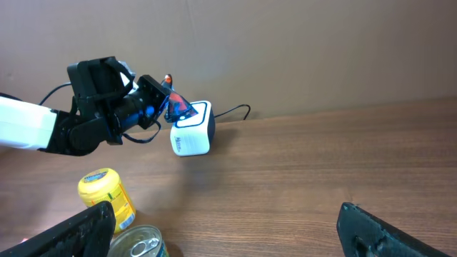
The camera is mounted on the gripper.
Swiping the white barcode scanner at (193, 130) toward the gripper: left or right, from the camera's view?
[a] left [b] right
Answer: [b]
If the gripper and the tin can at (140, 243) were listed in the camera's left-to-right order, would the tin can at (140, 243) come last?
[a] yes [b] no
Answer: [b]
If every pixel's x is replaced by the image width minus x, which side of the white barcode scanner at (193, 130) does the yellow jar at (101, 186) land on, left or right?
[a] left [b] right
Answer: [b]
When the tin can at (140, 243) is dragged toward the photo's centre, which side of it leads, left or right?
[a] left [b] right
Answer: [b]
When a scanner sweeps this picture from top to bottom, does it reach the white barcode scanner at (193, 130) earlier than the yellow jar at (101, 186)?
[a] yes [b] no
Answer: [a]
